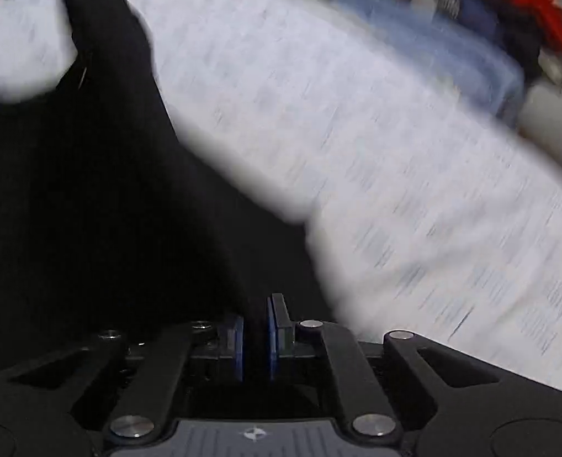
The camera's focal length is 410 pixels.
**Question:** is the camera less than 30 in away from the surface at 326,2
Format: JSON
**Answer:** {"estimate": false}

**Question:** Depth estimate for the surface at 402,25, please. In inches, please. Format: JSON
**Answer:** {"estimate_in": 41.8}

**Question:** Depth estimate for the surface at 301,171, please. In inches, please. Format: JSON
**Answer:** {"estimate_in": 13.9}

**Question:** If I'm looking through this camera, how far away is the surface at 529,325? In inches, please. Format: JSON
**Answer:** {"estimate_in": 11.3}

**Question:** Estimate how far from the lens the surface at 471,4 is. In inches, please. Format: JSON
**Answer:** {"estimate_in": 60.0}

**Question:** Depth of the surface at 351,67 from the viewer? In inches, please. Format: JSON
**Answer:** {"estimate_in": 22.7}

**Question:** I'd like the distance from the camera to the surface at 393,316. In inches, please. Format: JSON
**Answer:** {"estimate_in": 10.4}

